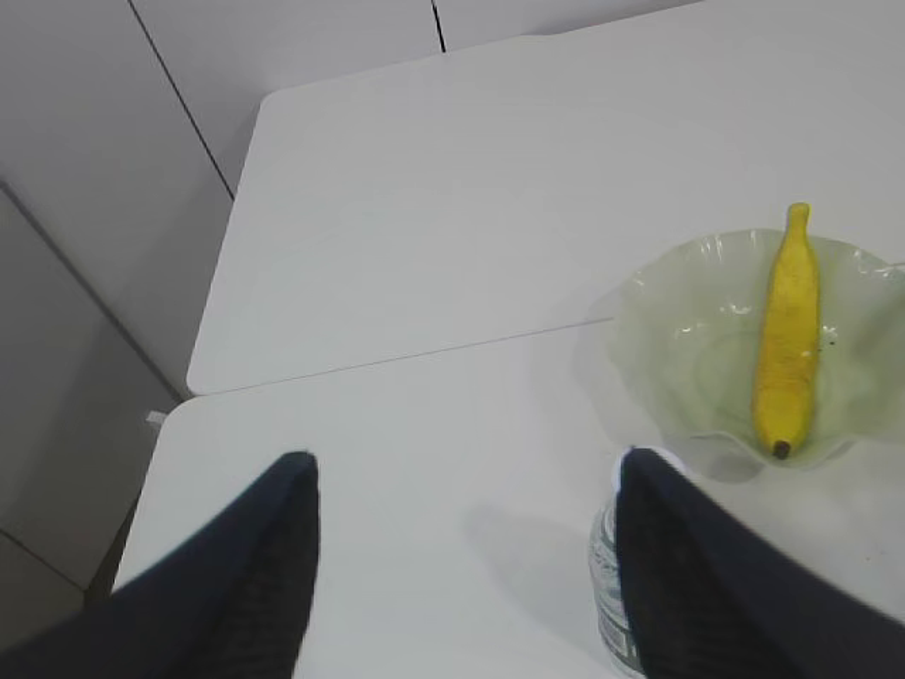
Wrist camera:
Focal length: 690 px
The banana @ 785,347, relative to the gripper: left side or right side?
right
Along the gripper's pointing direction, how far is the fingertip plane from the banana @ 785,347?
0.353 metres
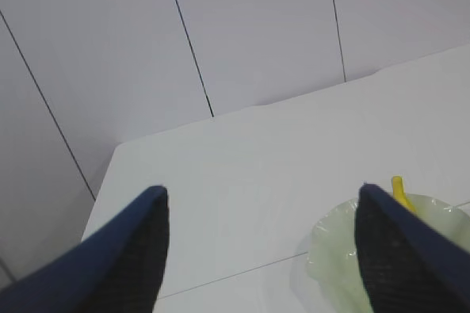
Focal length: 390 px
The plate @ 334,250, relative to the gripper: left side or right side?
right
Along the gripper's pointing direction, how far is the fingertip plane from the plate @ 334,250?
0.319 metres
